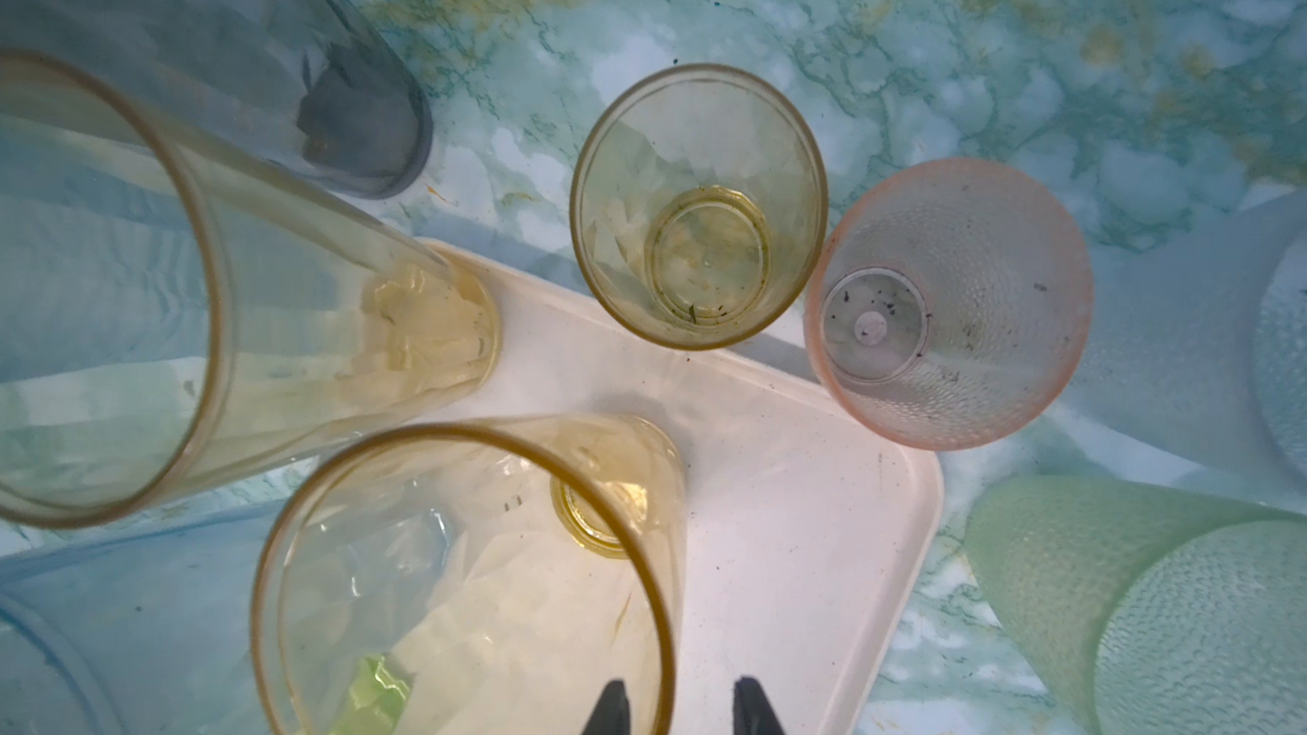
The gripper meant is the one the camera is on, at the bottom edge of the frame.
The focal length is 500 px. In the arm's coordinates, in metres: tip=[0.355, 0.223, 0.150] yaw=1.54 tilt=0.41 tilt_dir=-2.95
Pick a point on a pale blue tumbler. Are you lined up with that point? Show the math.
Pale blue tumbler: pixel (92, 718)
Where the gripper would land: (674, 704)
Error right in the picture ≈ -0.119 m
Error up in the picture ≈ -0.007 m
Picture right, in the arm's axes = (cos(yaw), sin(yaw)) = (cos(1.54), sin(1.54)) = (0.031, 1.000)
Picture up, in the arm's axes = (-sin(yaw), cos(yaw)) = (-1.000, 0.031)
Move = error right × picture right + error up × picture up = -0.119 × (0.031, 1.000) + (-0.007) × (-1.000, 0.031) = (0.003, -0.119) m
Goal = tip + move = (0.355, 0.223) + (0.003, -0.119) = (0.358, 0.104) m
Length of the move = √(0.003² + (-0.119)²) = 0.119 m
Lined up (within 0.02 m)? 0.119 ≥ 0.02, so no
